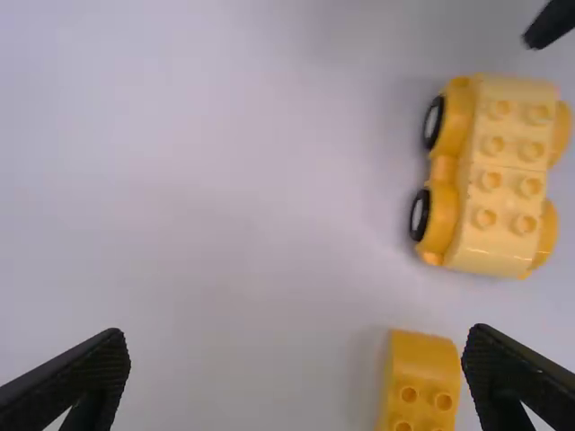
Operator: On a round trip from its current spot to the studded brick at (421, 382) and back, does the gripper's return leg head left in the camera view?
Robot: yes
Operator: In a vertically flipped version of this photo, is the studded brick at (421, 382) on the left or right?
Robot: right
